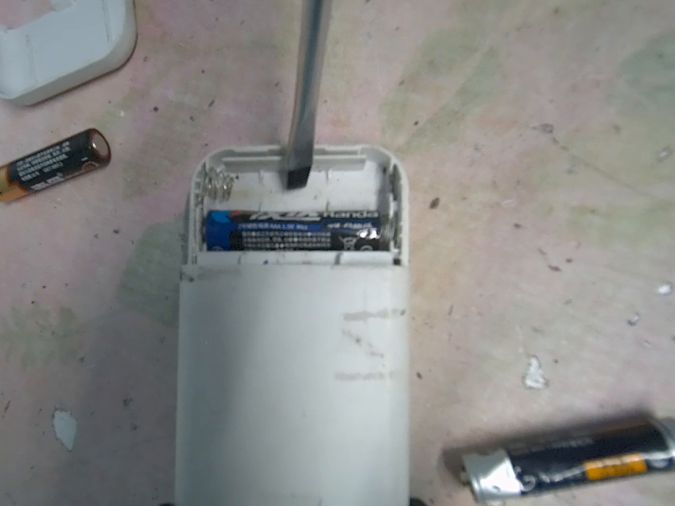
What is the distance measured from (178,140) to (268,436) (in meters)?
0.086

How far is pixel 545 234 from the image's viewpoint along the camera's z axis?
0.100 meters

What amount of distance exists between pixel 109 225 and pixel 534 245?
122mm

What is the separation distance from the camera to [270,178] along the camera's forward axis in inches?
3.96

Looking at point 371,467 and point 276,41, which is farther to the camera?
point 276,41

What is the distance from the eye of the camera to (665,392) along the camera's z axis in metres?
0.092

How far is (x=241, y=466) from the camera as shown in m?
0.079

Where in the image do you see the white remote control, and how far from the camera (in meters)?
(294, 397), 0.081 meters

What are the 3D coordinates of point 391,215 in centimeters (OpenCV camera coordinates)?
(1.2, -0.8, 9.7)

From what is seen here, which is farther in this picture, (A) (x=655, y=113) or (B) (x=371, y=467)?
(A) (x=655, y=113)

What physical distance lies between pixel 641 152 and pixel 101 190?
146mm

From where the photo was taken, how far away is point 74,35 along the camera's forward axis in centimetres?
12.6

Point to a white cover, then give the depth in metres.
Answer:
(61, 38), 0.126 metres

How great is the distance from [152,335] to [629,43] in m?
0.140

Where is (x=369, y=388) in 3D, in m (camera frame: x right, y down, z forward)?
(0.007, 0.028, 0.083)

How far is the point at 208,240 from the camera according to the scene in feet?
0.301

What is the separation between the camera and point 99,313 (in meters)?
0.115

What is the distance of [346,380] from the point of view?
0.083 metres
